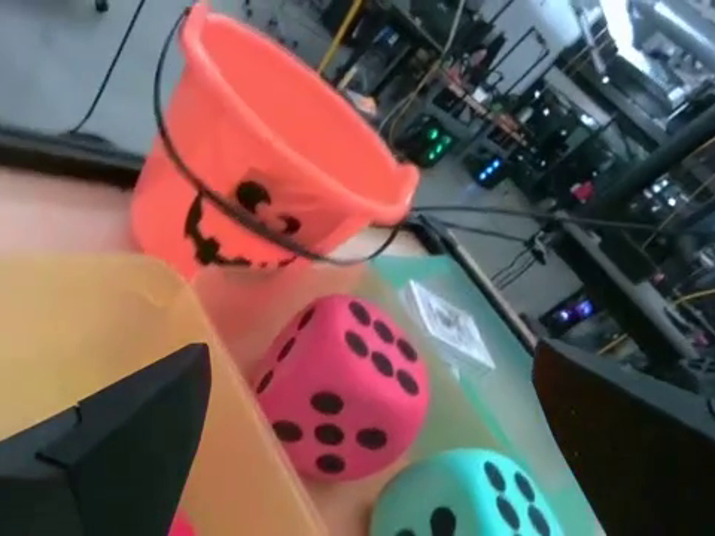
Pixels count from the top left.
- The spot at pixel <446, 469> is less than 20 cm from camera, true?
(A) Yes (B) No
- B
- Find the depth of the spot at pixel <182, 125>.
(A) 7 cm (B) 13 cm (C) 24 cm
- C
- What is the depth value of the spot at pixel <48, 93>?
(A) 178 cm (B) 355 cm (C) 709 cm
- A
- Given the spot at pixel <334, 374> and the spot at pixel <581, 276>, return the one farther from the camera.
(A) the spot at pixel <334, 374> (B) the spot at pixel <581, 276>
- B
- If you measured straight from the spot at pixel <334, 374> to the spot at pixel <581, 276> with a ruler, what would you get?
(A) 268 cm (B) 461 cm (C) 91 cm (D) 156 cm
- C
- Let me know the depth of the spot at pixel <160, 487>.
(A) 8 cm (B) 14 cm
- A
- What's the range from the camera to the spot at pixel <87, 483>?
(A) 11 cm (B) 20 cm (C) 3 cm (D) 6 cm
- D
